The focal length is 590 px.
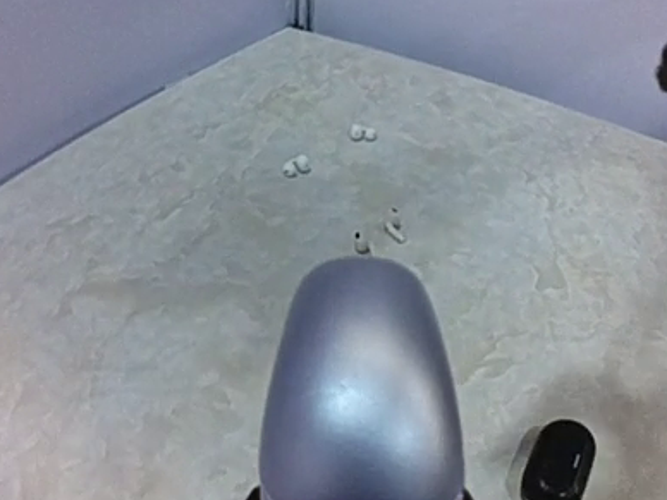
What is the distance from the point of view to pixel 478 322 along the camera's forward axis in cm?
43.2

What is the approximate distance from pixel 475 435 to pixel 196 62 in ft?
2.027

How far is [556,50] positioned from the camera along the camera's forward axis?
728mm

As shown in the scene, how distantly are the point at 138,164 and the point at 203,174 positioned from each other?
0.075 meters

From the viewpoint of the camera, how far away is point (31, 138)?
57.9 cm

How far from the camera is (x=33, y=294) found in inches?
17.11

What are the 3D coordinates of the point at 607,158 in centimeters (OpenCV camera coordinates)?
(31.4, -10.2, 61.4)

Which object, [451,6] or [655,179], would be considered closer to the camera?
[655,179]

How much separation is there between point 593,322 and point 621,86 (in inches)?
16.77

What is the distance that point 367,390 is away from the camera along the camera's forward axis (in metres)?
0.073

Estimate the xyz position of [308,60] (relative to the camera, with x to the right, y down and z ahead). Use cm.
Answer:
(-3.5, -25.9, 77.4)

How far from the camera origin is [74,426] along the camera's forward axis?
35.0cm

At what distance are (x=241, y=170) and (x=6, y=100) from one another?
0.265 meters

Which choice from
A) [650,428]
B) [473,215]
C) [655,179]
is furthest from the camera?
[655,179]

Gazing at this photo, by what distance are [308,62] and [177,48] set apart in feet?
0.585

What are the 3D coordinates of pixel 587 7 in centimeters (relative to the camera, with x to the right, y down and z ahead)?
(33.1, -31.4, 66.9)

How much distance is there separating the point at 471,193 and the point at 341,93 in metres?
0.238

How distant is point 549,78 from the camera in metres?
0.757

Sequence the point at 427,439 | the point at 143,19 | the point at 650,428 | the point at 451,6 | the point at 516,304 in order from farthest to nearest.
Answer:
1. the point at 451,6
2. the point at 143,19
3. the point at 516,304
4. the point at 650,428
5. the point at 427,439

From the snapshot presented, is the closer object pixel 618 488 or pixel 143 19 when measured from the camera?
pixel 618 488

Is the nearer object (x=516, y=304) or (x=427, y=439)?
(x=427, y=439)

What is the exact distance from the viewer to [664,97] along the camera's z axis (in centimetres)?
67.6

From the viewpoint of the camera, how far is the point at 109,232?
49.6 cm
